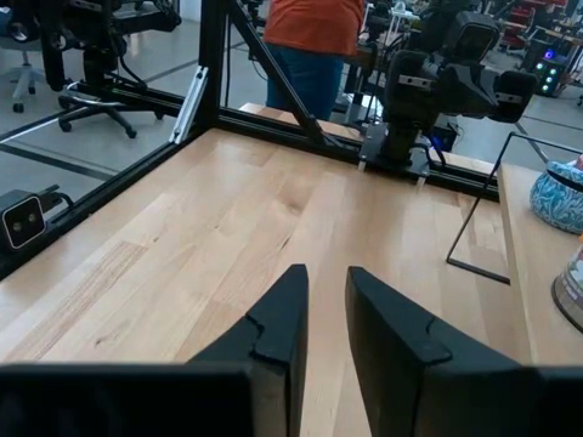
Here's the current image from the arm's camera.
<question>Determine the distance from the spot at pixel column 67, row 179 to the spot at pixel column 153, row 185. I need it in inches.</question>
<answer>68.8</answer>
<question>Depth check: is the spot at pixel column 150, row 91 in front of the spot at pixel column 153, row 185 from the camera's point of view?</question>
<answer>No.</answer>
<question>The spot at pixel column 163, row 175 is how far from the camera? I need it in inches.</question>
<answer>22.7</answer>
<question>What's the camera's distance to the spot at pixel column 284, row 141? I need it in inches.</question>
<answer>28.8</answer>
<question>Depth estimate for the spot at pixel column 67, row 179, please. I need it in inches.</question>
<answer>79.0</answer>
<question>Guess how far the spot at pixel column 196, row 228 is from the lens. I need it in inches.</question>
<answer>19.0</answer>
<question>How far is the spot at pixel column 258, row 234 from where the picture was taken? I need it in inches.</question>
<answer>19.4</answer>
<question>Now find how far the spot at pixel column 284, row 141 is from the spot at pixel column 258, row 234. I need it in inches.</question>
<answer>11.5</answer>
